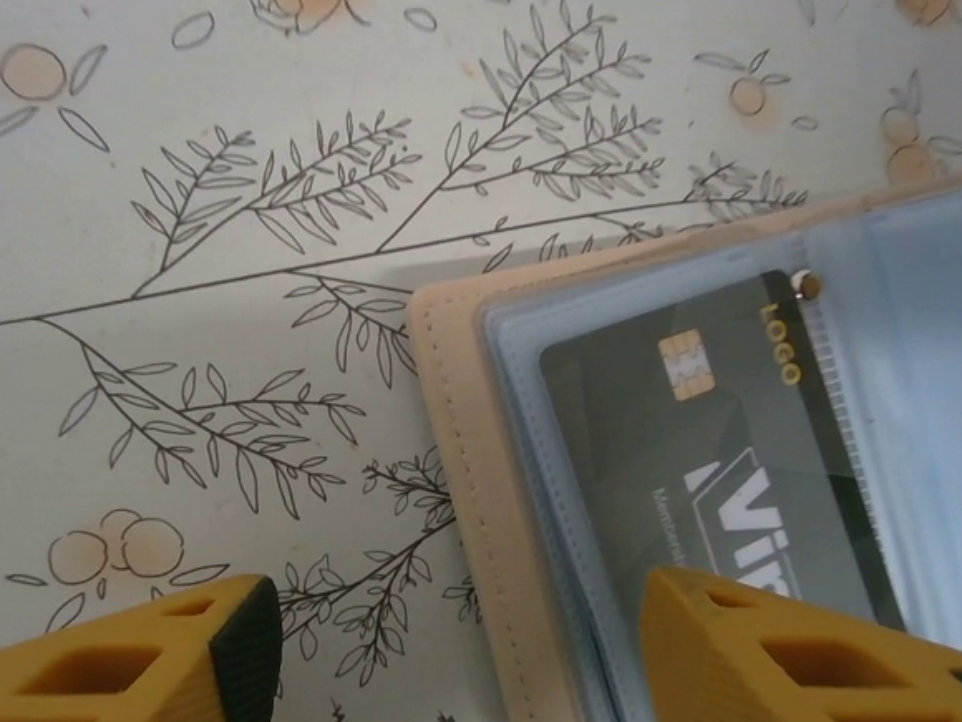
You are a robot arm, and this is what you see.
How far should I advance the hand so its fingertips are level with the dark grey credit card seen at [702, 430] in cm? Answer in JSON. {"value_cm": 2.7}
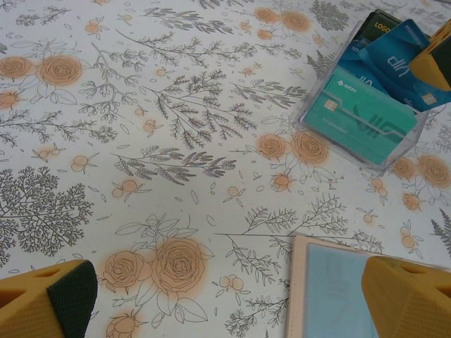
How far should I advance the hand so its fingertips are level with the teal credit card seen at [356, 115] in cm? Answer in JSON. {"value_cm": 19.6}
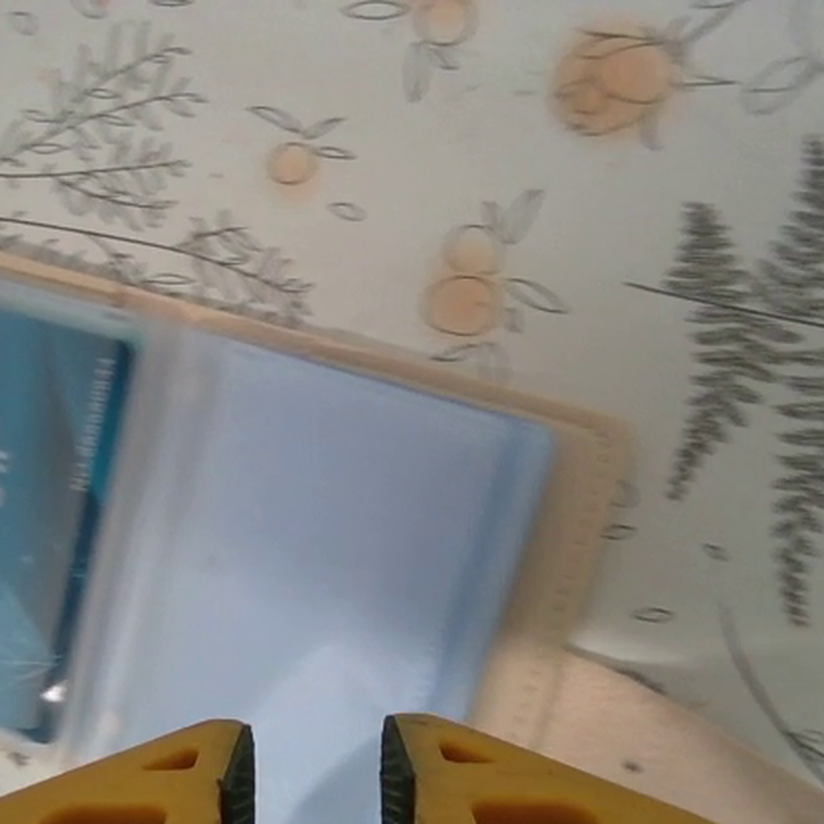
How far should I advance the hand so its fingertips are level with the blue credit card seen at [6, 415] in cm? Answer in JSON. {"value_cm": 8.0}
